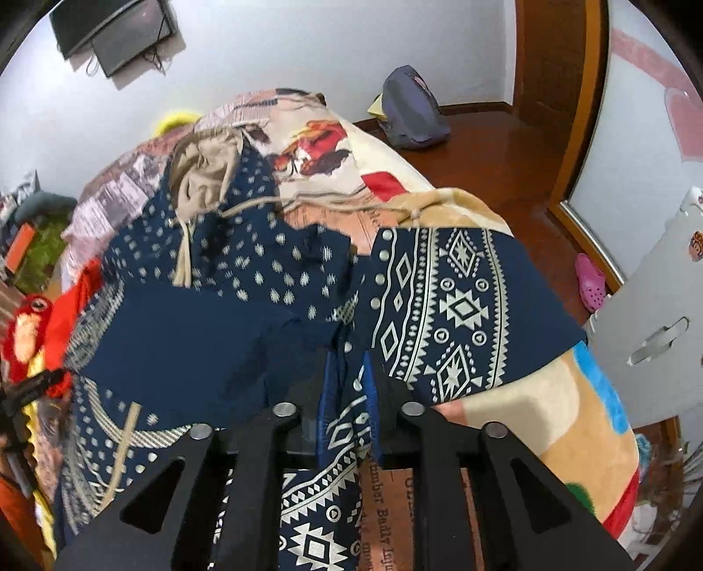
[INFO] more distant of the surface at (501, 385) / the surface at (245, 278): surface at (245, 278)
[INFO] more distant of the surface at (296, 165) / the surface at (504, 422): surface at (296, 165)
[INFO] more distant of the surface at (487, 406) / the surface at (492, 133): surface at (492, 133)
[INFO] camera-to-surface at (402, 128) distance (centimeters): 114
